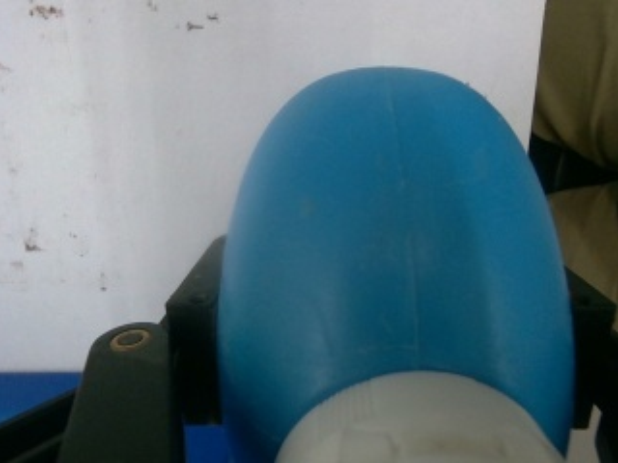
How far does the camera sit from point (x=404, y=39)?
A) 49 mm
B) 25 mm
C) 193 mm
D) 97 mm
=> C)
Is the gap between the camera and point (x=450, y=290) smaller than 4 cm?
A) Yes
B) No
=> B)
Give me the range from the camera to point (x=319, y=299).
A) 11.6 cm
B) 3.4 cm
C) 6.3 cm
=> C)
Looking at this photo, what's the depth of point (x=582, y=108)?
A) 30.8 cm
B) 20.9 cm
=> A)
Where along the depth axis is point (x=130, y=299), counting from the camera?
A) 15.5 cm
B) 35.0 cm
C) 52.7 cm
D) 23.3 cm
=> D)
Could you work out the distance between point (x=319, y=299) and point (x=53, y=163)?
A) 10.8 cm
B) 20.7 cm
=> B)
